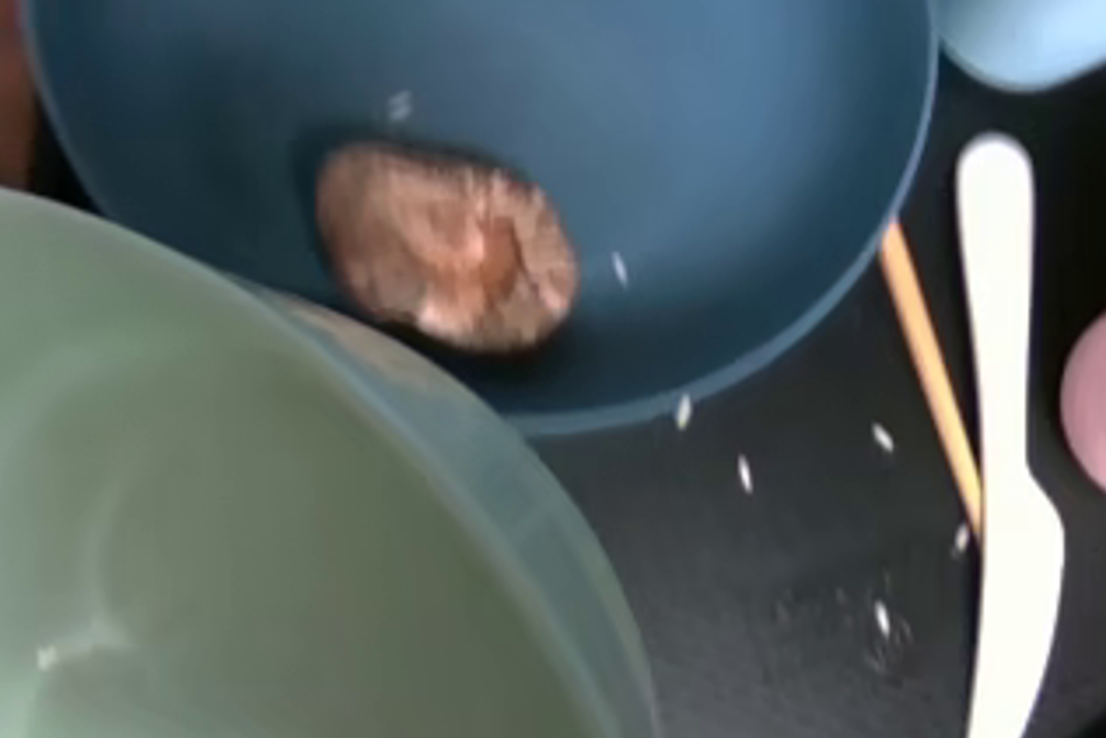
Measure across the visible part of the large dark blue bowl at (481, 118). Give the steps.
Actual size ≈ 19.0 cm
Edge pixels: (57, 118), (925, 118)
Size in pixels = 925 - 57 = 868 px
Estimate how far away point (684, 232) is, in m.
0.298
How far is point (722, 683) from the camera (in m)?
0.290
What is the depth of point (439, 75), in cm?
29.1
